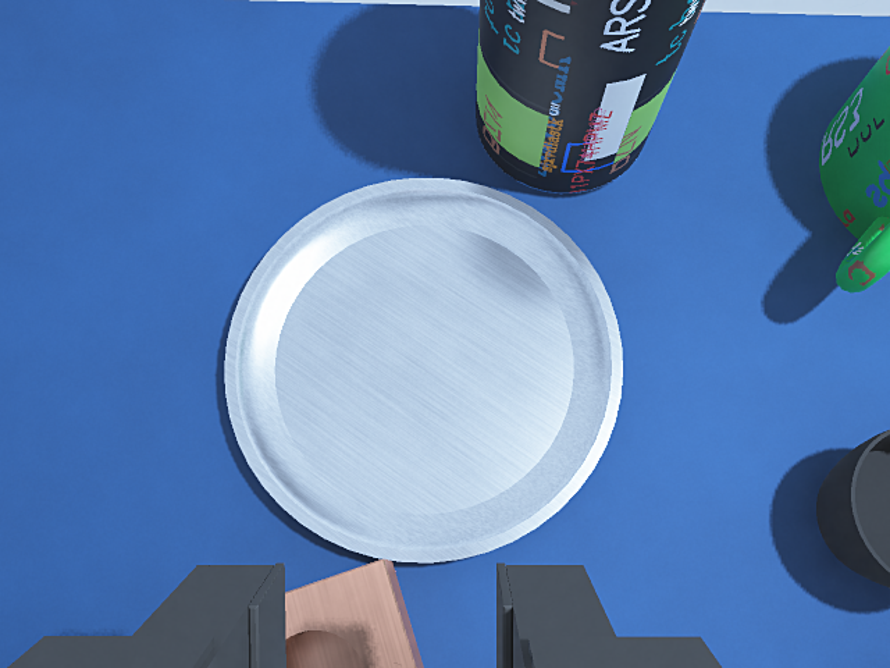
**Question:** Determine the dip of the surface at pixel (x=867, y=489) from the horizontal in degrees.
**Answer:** around 0 deg

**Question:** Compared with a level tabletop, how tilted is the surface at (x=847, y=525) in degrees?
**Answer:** around 88 deg

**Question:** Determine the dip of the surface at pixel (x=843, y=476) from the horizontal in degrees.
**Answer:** around 86 deg

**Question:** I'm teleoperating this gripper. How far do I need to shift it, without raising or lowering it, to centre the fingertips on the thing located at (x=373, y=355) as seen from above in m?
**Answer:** around 0.081 meters

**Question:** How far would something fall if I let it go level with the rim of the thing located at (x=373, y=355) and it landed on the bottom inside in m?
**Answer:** around 0.007 meters

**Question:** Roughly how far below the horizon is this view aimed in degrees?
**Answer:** around 73 deg

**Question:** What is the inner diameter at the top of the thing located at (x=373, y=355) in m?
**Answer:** around 0.128 meters

